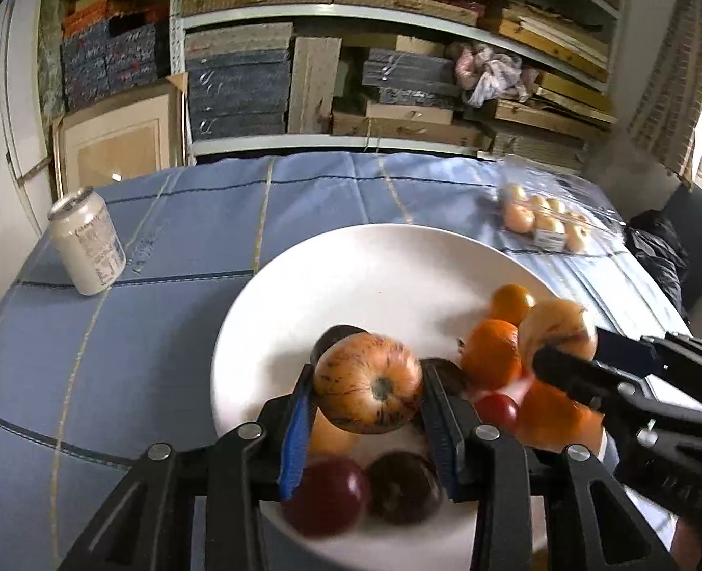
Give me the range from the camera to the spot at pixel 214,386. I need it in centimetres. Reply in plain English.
The spot at pixel 214,386 lies at roughly 14.7 centimetres from the camera.
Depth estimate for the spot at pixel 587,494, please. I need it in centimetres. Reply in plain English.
The estimated depth of the spot at pixel 587,494 from the camera is 4.3 centimetres.
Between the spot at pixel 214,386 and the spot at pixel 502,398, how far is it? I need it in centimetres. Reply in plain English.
Measured in 3D, the distance from the spot at pixel 502,398 to the spot at pixel 214,386 is 15.6 centimetres.
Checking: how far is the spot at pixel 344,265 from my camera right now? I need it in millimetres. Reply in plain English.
The spot at pixel 344,265 sits 244 millimetres from the camera.
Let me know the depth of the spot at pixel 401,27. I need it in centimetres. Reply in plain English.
The range from the camera to the spot at pixel 401,27 is 89.2 centimetres.
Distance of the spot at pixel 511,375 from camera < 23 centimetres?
yep
